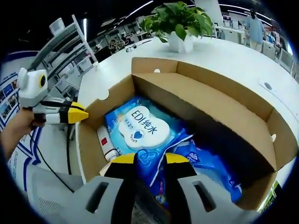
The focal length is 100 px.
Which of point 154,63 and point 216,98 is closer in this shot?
point 216,98

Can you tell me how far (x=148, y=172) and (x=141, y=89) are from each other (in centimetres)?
15.3

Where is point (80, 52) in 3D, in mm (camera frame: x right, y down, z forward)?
(-1908, -1571, 1842)

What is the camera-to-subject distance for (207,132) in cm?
9.9

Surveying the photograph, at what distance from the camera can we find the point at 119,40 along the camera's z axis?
14.874 ft

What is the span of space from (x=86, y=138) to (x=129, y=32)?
6756 mm

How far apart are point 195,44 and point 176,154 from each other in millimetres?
701

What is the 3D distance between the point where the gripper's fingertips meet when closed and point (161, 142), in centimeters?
1.2

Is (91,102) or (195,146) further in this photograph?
(91,102)

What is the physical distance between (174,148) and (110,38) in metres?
6.712

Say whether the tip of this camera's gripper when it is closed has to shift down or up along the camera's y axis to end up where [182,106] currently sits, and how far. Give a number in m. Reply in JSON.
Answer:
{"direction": "up", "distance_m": 0.060}

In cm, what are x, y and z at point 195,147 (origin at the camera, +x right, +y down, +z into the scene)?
(5.6, 4.6, 10.4)

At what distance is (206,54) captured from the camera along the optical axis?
36.7 cm

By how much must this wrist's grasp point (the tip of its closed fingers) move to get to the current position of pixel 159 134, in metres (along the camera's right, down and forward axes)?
(0.003, -0.019, 0.015)

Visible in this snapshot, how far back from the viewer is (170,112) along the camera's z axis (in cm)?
15.5

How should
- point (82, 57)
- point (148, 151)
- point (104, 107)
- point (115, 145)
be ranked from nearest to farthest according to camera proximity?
1. point (148, 151)
2. point (115, 145)
3. point (104, 107)
4. point (82, 57)

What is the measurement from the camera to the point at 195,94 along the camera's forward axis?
0.444ft

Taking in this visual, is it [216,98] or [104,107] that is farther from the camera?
[104,107]

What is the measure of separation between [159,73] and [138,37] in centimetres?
613.2

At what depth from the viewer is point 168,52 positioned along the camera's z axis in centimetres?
49.1

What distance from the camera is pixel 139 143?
0.141 m

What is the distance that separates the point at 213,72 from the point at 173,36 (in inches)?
13.05

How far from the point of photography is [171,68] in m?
0.264

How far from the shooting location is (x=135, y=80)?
201 millimetres

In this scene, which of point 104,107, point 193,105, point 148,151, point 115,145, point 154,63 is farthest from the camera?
point 154,63

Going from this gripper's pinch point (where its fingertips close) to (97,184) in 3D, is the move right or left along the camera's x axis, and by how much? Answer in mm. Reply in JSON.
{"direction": "left", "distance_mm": 49}

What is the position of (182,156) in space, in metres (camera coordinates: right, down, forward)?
(0.034, 0.049, 0.092)
